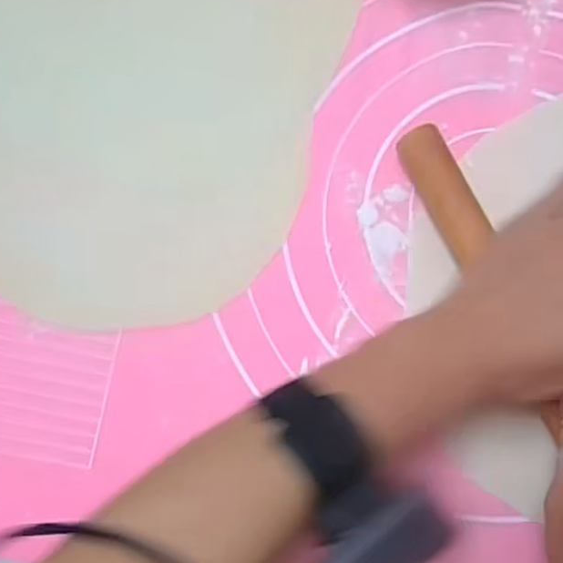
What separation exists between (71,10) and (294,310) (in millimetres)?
215

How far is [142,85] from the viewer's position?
427 millimetres

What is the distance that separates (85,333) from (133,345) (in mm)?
30

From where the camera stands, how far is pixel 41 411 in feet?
1.39

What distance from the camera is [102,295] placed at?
0.43 meters

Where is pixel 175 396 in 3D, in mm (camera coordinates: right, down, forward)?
(-62, 70, 413)

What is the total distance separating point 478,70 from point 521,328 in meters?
0.19

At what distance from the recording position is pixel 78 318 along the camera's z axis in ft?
1.41

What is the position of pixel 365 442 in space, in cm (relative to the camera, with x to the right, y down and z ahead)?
(3.7, 7.0, 29.1)

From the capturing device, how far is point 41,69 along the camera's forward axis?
421 millimetres

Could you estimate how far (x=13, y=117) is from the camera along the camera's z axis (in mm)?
420

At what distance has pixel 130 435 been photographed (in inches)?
16.25

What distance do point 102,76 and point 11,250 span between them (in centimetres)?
11.6

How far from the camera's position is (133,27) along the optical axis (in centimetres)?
42.7

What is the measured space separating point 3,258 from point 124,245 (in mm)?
74

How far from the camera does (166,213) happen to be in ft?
1.41

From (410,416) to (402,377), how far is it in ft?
0.06

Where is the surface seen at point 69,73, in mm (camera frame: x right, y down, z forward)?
(-120, -118, 422)
